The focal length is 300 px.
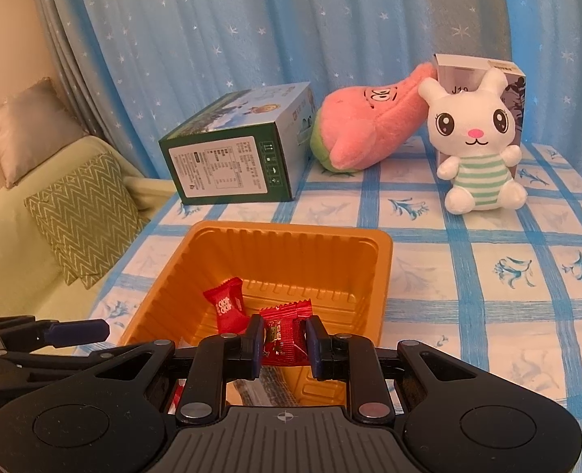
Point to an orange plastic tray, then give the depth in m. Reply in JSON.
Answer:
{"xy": [285, 233], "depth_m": 0.295}

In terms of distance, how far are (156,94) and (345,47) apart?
2.355 ft

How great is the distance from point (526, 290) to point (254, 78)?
74.2cm

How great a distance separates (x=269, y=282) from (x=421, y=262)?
0.172m

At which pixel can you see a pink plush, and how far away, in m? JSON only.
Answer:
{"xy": [366, 128], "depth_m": 0.410}

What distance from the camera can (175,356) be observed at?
0.085 m

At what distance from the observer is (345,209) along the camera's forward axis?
419 mm

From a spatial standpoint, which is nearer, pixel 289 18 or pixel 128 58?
pixel 289 18

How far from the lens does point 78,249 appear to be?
0.891m

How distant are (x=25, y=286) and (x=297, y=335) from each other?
1259 mm

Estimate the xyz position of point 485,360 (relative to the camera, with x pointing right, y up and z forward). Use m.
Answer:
(0.177, -0.109, 0.218)

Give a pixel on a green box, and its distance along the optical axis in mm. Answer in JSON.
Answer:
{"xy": [236, 156], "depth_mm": 425}

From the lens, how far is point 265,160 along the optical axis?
0.420m

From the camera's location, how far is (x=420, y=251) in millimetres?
332

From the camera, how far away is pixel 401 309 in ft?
0.923

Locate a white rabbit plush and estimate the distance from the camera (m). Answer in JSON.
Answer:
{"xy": [477, 143], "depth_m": 0.309}

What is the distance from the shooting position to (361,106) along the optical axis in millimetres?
425

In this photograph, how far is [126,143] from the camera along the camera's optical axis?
1.149 meters

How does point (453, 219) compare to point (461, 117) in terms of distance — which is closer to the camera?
point (461, 117)

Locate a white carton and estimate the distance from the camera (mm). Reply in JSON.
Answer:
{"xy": [477, 70], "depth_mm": 311}

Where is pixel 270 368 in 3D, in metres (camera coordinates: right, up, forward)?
(-0.017, -0.110, 0.237)

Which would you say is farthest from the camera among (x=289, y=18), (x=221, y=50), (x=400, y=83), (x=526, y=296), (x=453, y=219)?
(x=221, y=50)
